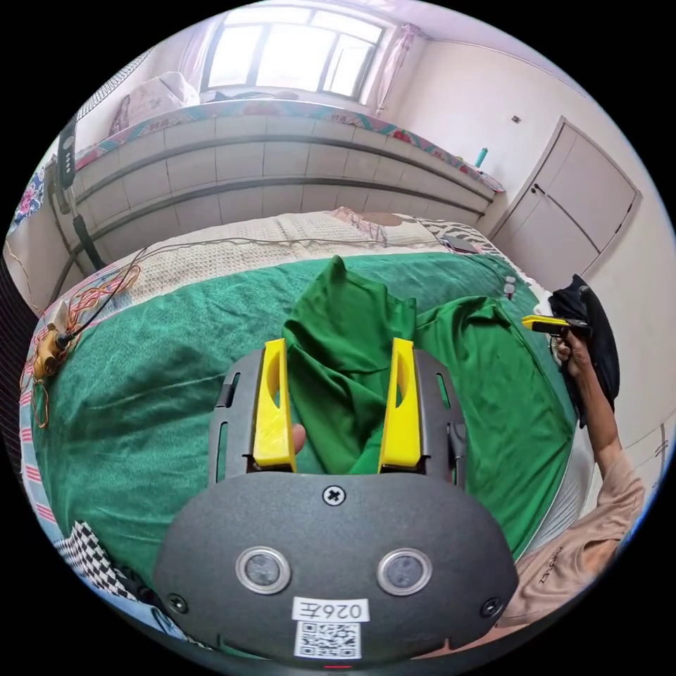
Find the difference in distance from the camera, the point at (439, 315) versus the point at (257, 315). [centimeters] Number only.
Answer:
10.3
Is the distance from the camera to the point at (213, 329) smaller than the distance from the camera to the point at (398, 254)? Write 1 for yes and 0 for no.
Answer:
1
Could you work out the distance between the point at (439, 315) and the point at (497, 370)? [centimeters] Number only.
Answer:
19.5
